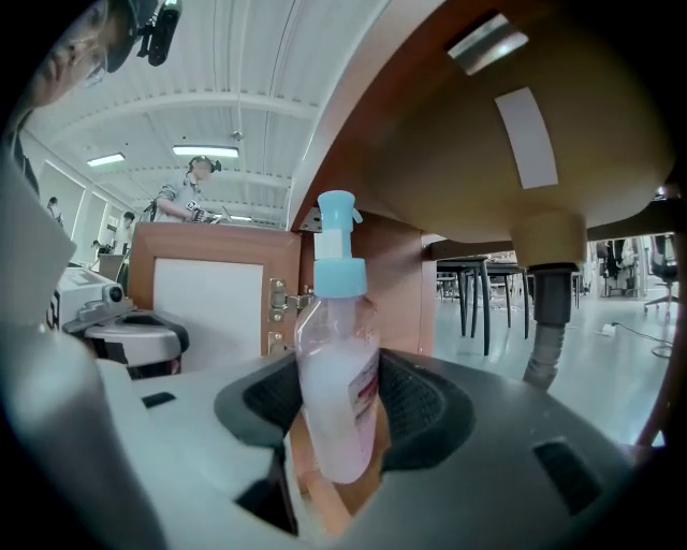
What's the range from the camera to the pump bottle seen at (x=335, y=365)? 72 mm
camera to the spot at (x=336, y=374) distance pls 71 mm
What is the depth value of the spot at (x=329, y=335)? 77 mm
What's the camera depth reading for the spot at (x=296, y=234)? 238 mm
Which is the more faraway one, the metal hinge seen at (x=282, y=299) or the spot at (x=389, y=241)? The spot at (x=389, y=241)
Tell me: the spot at (x=221, y=232) or the spot at (x=240, y=140), which is nearer the camera? The spot at (x=221, y=232)
Give me the direct distance from the metal hinge seen at (x=282, y=299) to the pump bottle seen at (x=335, y=365). 174 mm
Say whether the spot at (x=325, y=287) is located less than 100 mm from the camera that shot this. Yes
